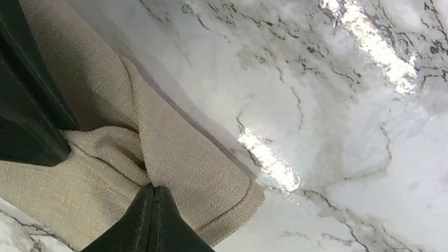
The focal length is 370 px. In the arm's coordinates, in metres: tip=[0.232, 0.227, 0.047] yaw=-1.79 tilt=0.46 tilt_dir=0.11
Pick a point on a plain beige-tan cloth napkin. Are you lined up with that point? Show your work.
Plain beige-tan cloth napkin: pixel (137, 144)
Spot straight below the gripper: (169, 157)
Offset right in the picture ≈ -0.008 m
Offset up in the picture ≈ 0.018 m
Picture right, in the arm's axes = (cos(yaw), sin(yaw)) = (cos(-1.79), sin(-1.79)) = (-0.217, -0.976)
Picture up, in the arm's axes = (-sin(yaw), cos(yaw)) = (0.976, -0.217)
Move = offset right × picture right + offset up × picture up = -0.008 × (-0.217, -0.976) + 0.018 × (0.976, -0.217) = (0.019, 0.004) m
New position = tip + move = (0.232, 0.227) + (0.019, 0.004) = (0.251, 0.231) m
Length of the move = √(0.019² + 0.004²) = 0.019 m
Lined up (within 0.02 m)? 0.019 < 0.02, so yes
